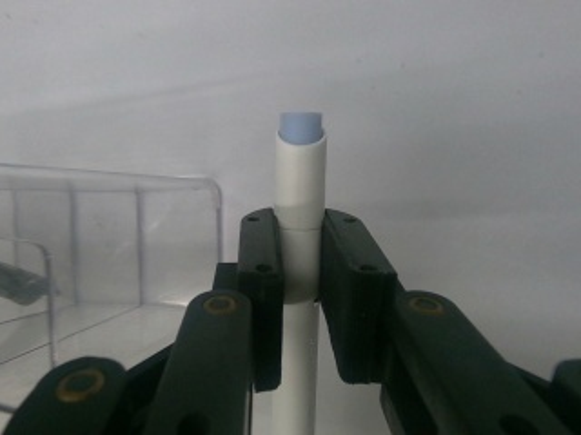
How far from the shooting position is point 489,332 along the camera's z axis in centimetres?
13.9

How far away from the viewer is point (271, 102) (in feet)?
0.512

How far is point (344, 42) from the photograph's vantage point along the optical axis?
147 millimetres

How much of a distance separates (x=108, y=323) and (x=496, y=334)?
16.5 centimetres

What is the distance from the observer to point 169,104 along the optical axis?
0.169 m

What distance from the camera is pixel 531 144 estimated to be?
13.3cm

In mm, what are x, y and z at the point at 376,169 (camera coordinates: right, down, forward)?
(31, -17, 146)

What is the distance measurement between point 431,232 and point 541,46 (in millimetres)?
67

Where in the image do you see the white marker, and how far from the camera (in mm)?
(300, 176), 85 mm

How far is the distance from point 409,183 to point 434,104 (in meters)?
0.028

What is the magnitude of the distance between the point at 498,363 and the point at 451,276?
90 mm

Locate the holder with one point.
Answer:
(53, 263)

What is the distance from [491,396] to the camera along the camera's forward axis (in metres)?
0.051

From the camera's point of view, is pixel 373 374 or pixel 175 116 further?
pixel 175 116

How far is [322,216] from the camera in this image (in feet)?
0.299

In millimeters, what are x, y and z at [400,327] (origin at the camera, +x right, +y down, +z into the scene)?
(18, 18, 67)

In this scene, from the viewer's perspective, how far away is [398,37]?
14.2cm

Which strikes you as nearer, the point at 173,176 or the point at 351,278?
the point at 351,278

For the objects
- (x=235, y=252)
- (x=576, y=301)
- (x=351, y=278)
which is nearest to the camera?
(x=351, y=278)
